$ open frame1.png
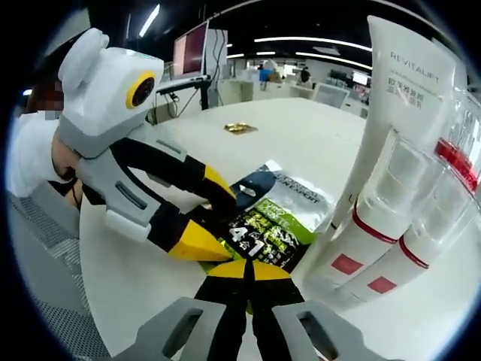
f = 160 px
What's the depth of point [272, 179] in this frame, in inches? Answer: 7.9 inches
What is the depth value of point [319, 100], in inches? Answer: 55.3 inches
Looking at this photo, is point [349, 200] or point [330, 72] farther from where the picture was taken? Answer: point [330, 72]
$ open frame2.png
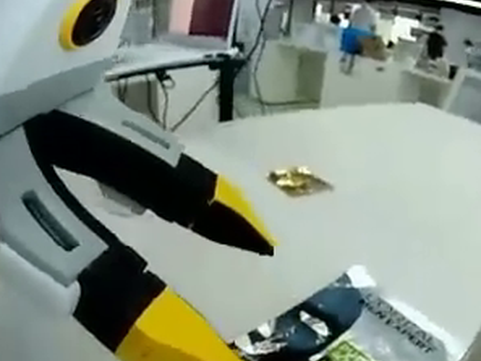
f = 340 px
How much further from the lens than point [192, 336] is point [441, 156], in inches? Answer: 17.1 inches
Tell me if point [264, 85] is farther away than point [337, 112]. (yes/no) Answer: yes
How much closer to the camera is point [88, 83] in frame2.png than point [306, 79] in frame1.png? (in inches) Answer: 139.2 inches
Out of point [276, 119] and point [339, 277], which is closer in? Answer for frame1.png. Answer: point [339, 277]
